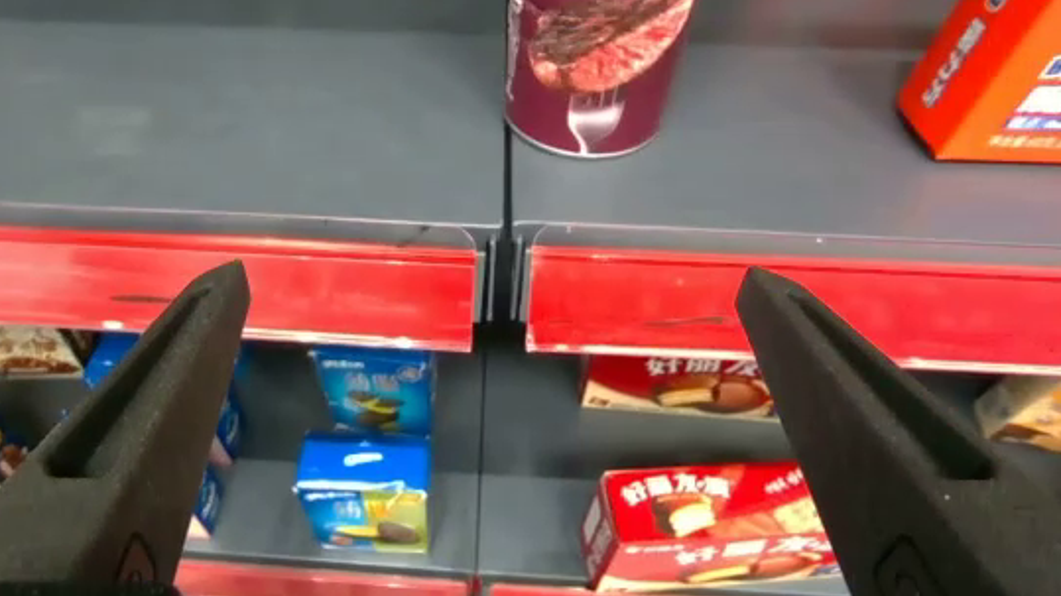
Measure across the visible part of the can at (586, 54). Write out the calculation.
True size ≈ 6.2 cm
Opposite edges: (508, 54), (680, 54)
Size in pixels = 680 - 508 = 172 px
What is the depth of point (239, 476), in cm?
59.1
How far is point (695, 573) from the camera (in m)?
0.51
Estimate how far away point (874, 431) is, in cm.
8.4
